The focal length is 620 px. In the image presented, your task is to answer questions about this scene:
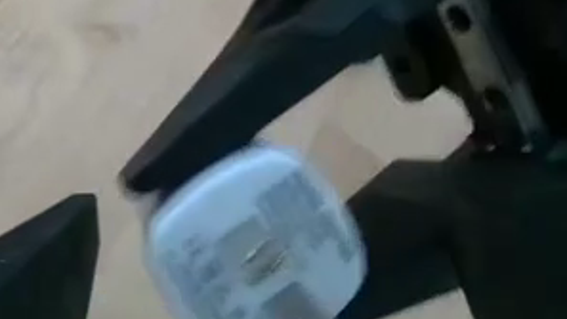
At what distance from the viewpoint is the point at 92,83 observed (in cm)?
23.7

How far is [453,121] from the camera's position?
1.079 ft

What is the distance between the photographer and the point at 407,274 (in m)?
0.112

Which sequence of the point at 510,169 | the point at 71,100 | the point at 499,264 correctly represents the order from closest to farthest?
the point at 499,264 < the point at 510,169 < the point at 71,100

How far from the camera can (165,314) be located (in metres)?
0.213

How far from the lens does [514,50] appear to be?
0.438 ft

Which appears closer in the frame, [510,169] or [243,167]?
[243,167]

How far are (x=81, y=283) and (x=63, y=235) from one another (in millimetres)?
12

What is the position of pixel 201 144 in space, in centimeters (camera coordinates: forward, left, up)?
(9.7, 1.3, 0.2)

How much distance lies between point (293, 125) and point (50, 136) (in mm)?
106

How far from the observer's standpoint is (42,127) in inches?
8.61

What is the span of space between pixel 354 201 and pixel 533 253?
5.6 centimetres

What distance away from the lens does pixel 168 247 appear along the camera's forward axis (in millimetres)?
89

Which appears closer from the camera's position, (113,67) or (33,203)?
(33,203)

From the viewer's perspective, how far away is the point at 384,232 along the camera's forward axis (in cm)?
12.1

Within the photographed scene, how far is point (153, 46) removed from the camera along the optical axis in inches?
10.16

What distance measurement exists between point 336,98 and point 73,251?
0.217m

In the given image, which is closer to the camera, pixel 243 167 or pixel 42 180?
pixel 243 167

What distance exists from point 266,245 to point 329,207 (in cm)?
1.1

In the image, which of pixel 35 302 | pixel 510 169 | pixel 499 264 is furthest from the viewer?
pixel 510 169

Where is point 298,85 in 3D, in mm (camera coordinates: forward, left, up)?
(102, -2, 12)

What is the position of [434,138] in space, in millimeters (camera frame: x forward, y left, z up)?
(316, -74, 11)

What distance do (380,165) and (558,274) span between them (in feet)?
0.680
